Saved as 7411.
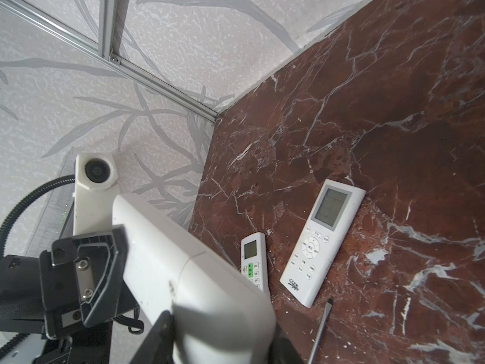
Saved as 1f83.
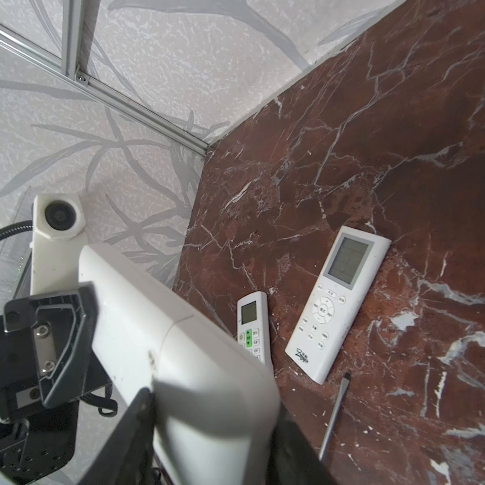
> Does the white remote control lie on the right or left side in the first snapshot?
right
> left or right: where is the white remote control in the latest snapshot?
right
